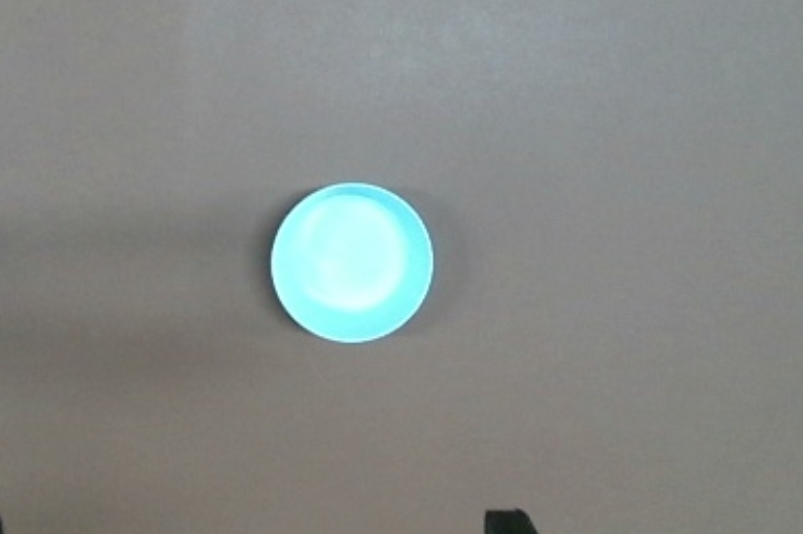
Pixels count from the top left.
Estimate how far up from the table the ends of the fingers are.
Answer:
The drop is 475 millimetres.
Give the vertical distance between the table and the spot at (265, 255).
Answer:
Its height is 0 millimetres.
